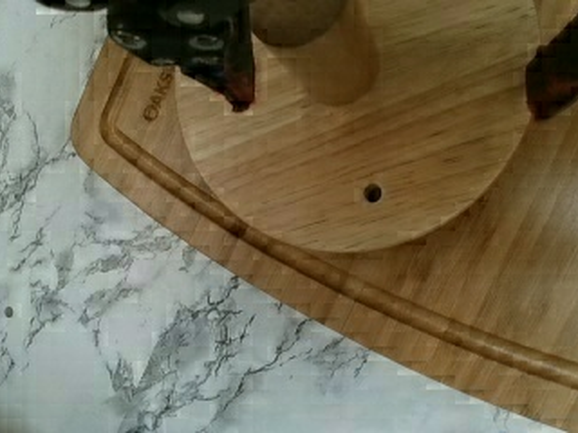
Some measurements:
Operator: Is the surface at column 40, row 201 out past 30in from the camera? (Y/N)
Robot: N.
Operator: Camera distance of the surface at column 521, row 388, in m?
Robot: About 0.22m.
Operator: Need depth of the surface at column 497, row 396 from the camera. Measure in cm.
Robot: About 22cm.
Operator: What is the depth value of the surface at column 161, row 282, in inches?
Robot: About 11in.
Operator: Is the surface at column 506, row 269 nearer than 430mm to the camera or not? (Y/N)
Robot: Y.
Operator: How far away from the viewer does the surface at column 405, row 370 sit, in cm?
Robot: About 24cm.
